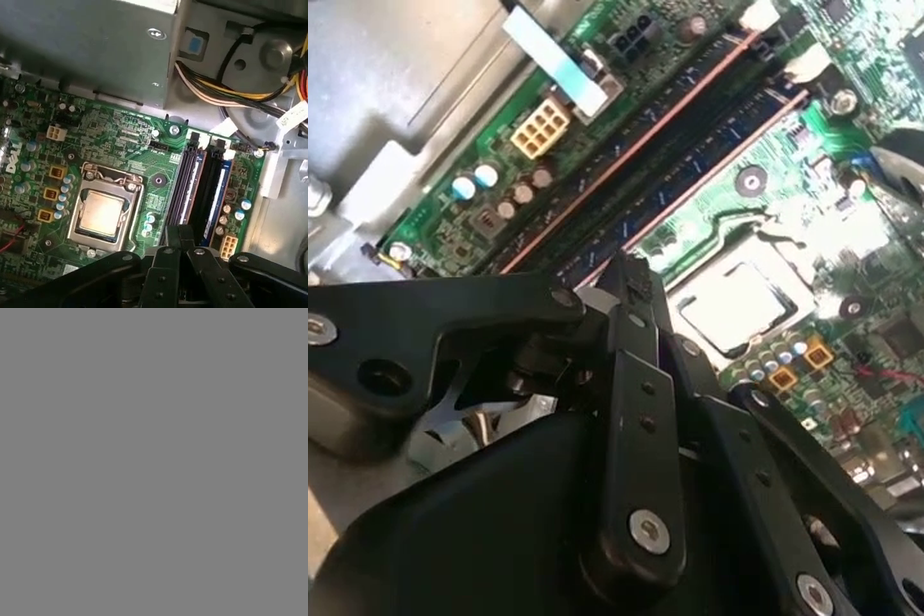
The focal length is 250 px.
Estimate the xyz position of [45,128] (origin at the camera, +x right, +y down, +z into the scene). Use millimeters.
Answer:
(-89, -21, 210)

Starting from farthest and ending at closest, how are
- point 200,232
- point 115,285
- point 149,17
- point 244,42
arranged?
1. point 244,42
2. point 200,232
3. point 115,285
4. point 149,17

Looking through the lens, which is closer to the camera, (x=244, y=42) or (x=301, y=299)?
(x=301, y=299)

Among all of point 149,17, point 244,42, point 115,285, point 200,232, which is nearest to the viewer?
point 149,17

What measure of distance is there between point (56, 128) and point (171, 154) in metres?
0.09

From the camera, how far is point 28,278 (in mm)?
211

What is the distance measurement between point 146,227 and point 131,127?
82 millimetres

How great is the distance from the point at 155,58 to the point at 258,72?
149mm

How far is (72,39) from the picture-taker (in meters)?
0.11

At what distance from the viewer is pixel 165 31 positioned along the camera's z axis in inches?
3.07

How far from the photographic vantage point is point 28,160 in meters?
0.21

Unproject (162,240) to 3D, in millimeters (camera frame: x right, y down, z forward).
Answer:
(6, 69, 201)

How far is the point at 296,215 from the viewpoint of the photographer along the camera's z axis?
225mm

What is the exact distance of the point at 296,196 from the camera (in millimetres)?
224

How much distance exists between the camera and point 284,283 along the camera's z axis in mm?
89

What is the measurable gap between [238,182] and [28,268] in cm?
19.0

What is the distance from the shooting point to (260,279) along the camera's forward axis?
97 mm

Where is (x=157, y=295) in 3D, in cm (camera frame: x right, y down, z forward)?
(0.1, 4.4, 7.8)

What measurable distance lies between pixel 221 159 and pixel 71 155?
121 mm

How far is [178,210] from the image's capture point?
0.665 ft

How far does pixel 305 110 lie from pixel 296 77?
2.4 cm

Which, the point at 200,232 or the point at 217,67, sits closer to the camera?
the point at 200,232

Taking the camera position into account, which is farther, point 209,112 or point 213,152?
point 209,112
